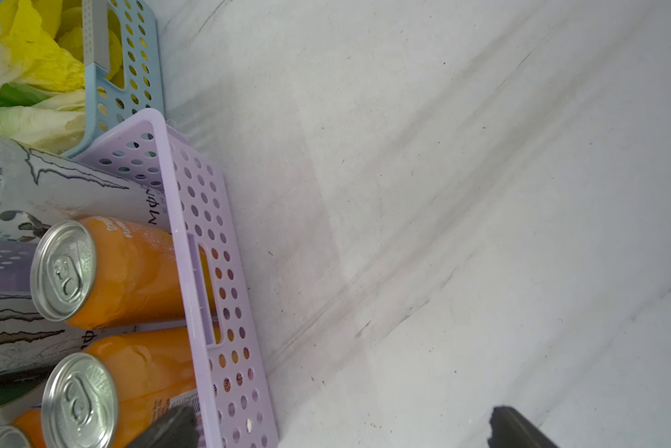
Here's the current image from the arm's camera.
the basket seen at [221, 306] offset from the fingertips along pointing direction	11.6 cm
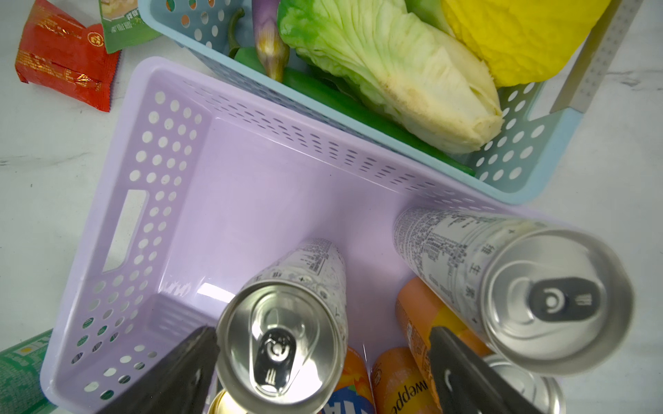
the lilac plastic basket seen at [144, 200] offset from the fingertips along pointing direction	11.9 cm
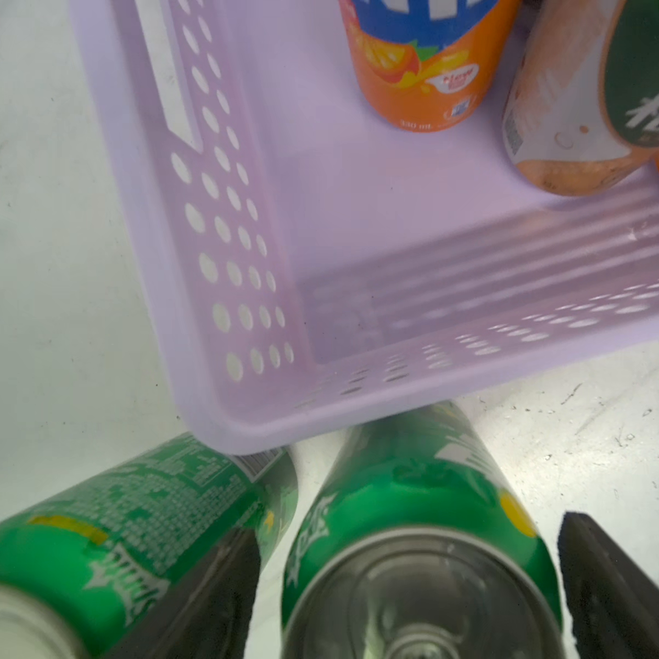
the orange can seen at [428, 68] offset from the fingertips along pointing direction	8.3 cm
